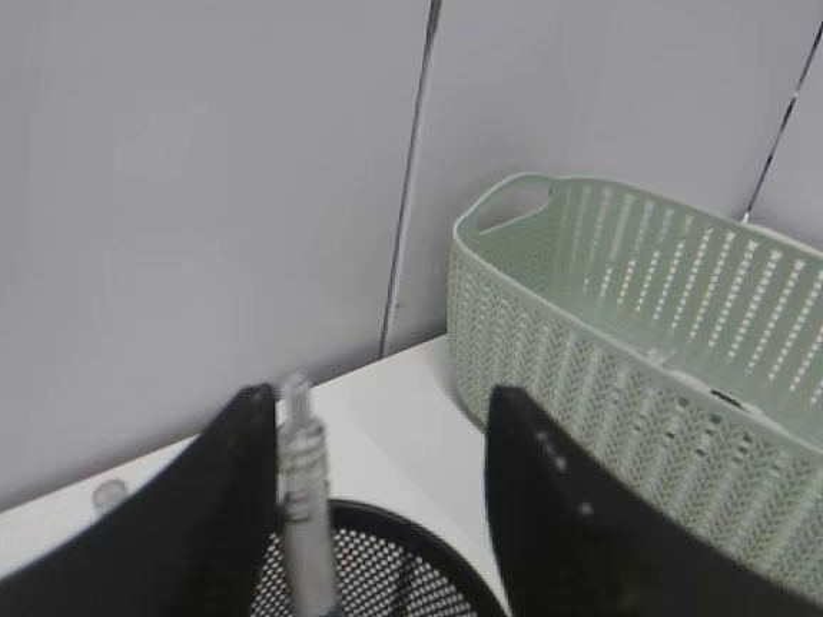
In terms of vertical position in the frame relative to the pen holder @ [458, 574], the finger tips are further up.
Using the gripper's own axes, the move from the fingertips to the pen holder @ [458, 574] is 0.02 metres to the right, 0.06 metres down and 0.02 metres forward.
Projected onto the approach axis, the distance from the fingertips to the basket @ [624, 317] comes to 0.26 metres.
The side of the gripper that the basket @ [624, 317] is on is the right.
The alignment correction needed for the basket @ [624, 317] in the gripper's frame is 0.15 metres to the right and 0.11 metres down.
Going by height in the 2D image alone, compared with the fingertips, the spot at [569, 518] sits lower.
